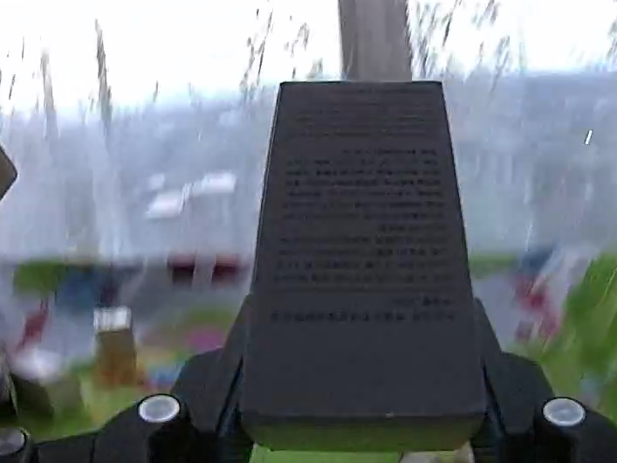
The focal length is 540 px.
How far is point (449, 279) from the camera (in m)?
0.096
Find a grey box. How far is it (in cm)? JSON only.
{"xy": [360, 254], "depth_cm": 9.9}
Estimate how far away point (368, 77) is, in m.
0.630
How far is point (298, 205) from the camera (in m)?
0.105
